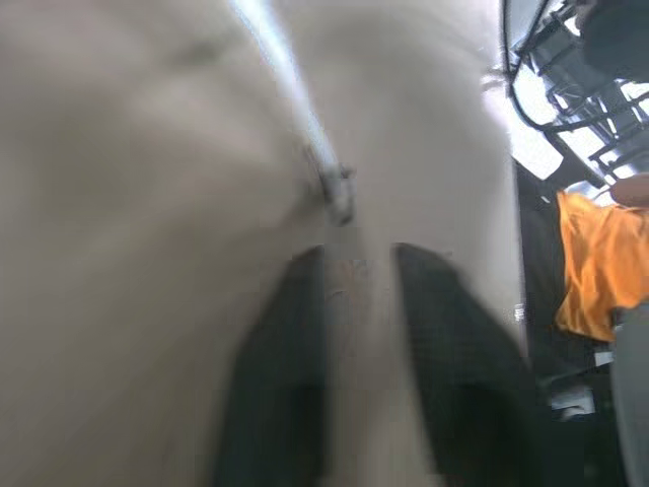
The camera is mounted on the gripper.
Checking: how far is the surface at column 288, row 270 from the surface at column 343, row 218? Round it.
Around 3 cm.
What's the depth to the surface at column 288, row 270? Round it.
Around 9 cm.
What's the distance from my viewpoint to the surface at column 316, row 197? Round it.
Around 11 cm.
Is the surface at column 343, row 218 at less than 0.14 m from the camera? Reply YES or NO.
YES.
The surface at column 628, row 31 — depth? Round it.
Around 22 cm.
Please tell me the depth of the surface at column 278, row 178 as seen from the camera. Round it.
Around 10 cm.
